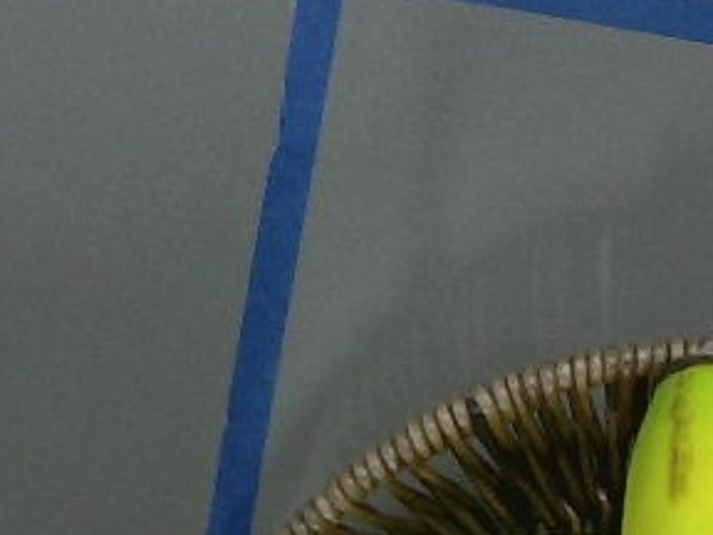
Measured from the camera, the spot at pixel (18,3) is two hundred sixty-nine millimetres away.
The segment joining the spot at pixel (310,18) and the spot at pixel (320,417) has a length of ninety-one millimetres.
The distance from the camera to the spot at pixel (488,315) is two hundred sixty-three millimetres.
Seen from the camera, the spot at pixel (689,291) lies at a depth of two hundred fifty-nine millimetres.
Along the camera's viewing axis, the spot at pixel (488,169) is two hundred sixty-two millimetres out.
